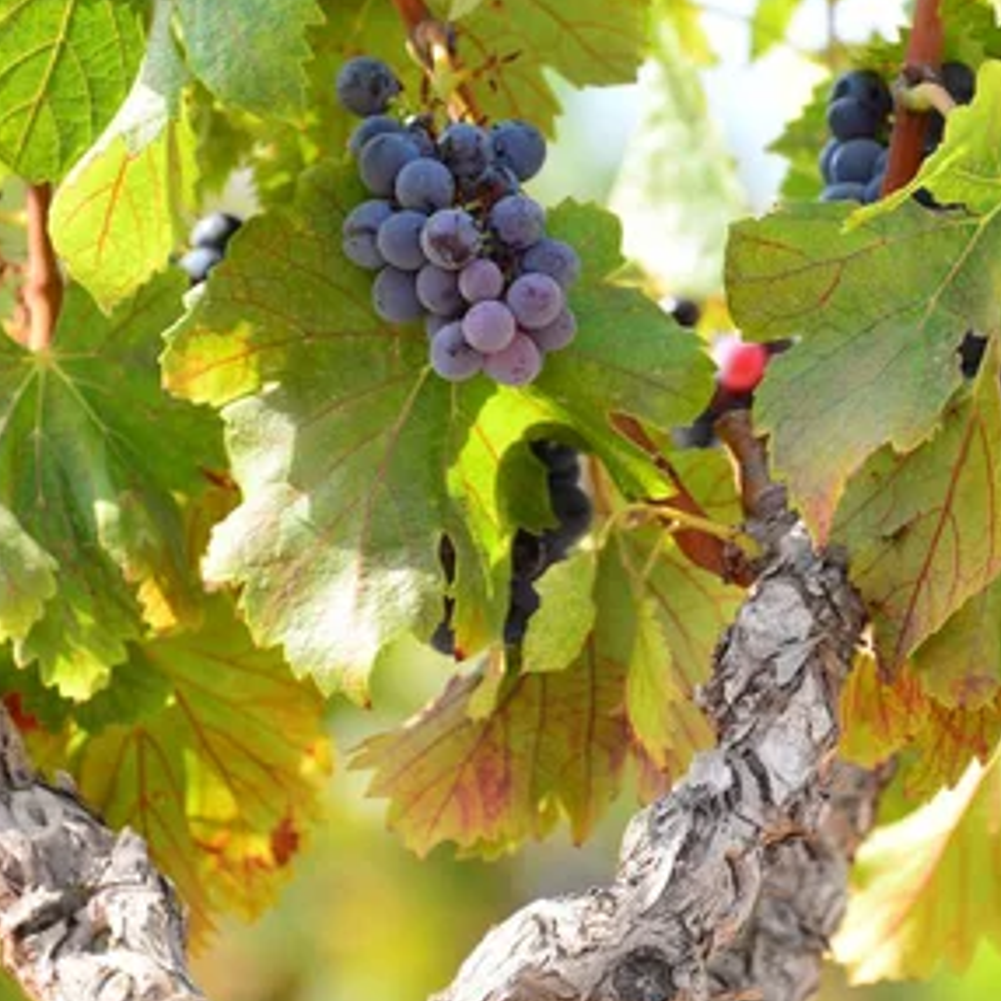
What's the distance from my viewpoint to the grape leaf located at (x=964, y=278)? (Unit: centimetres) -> 116.9 centimetres
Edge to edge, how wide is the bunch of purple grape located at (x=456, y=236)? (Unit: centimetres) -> 6.4 centimetres
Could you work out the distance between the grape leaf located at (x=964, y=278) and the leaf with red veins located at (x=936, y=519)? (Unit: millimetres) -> 73 millimetres
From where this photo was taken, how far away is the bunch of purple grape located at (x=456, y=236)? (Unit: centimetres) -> 118.2 centimetres
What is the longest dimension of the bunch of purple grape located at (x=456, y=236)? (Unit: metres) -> 0.112 metres
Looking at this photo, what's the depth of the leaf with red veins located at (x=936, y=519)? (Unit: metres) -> 1.164 metres
